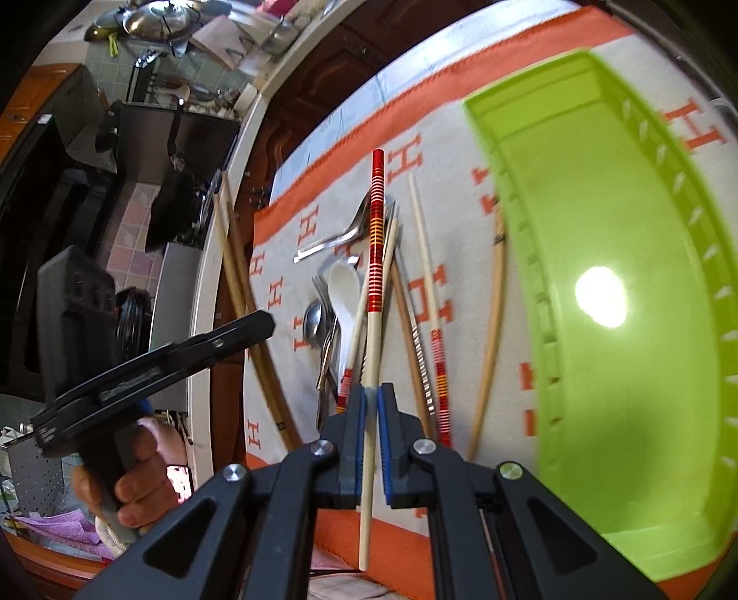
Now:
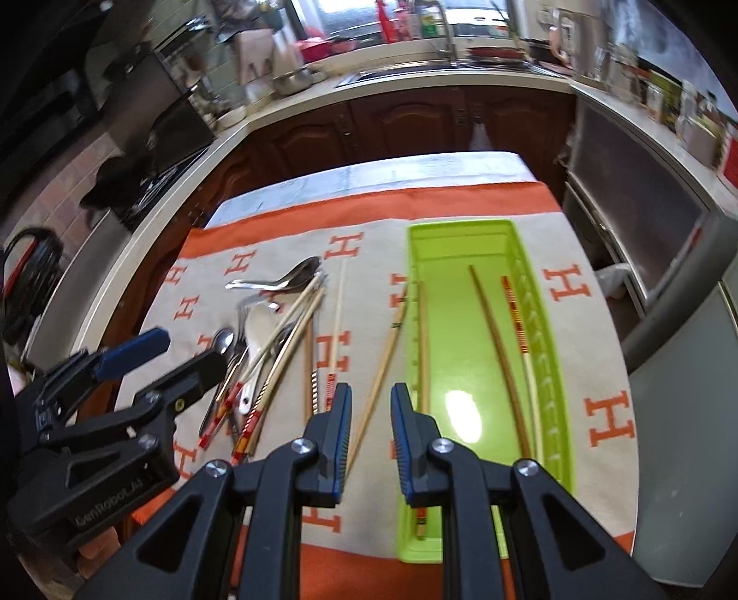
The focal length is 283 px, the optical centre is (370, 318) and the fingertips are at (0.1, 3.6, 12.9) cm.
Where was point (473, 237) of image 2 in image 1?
[553, 87]
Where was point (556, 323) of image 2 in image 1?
[714, 188]
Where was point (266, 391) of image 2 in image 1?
[366, 368]
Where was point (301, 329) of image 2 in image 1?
[387, 278]
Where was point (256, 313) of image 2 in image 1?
[337, 276]
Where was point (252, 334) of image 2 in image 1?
[339, 301]
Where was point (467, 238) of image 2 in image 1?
[546, 91]
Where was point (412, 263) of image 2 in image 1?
[490, 147]
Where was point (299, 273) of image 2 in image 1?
[366, 211]
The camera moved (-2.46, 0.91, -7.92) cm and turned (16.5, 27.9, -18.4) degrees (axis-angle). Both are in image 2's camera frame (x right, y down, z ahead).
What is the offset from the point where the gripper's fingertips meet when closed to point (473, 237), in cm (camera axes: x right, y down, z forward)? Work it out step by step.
Same point in image 1: (553, 87)
Lens distortion: too large to triangulate
Depth ≈ 28.2 cm
Right of the camera ≈ 11.2 cm
Down from the camera ≈ -8.7 cm
Offset = (right, down, depth) - fingertips = (11.2, -8.7, 28.2) - (0.1, 3.6, 12.9) = (11.1, -12.3, 15.3) cm
Is that point where the fingertips would close? no
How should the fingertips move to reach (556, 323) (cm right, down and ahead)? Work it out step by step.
Same point in image 1: (714, 188)
Lens distortion: too large to triangulate
Depth ≈ 23.1 cm
Right of the camera ≈ 18.1 cm
Down from the camera ≈ 0.6 cm
Offset = (right, down, depth) - fingertips = (18.1, 0.6, 23.1) - (0.1, 3.6, 12.9) = (18.0, -3.0, 10.2) cm
Is that point where the fingertips would close? no
